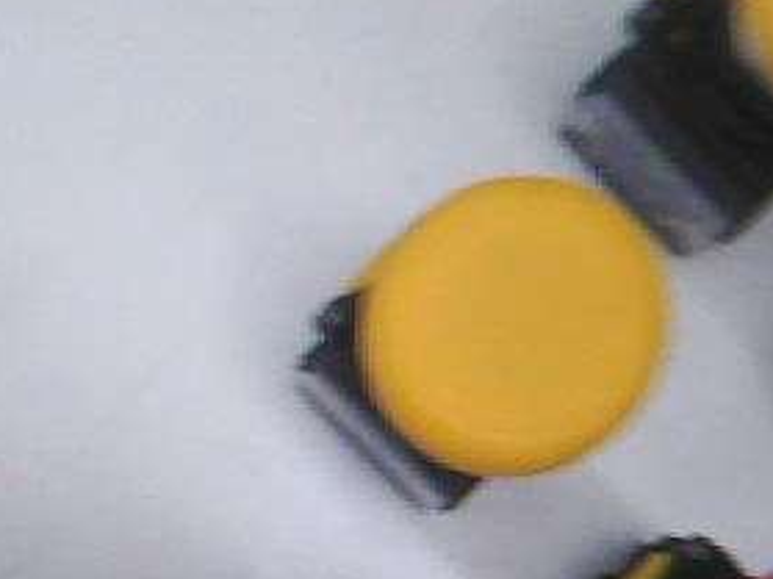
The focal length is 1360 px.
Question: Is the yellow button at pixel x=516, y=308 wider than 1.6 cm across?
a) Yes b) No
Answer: a

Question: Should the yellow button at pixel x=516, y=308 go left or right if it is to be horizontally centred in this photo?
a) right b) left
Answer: b

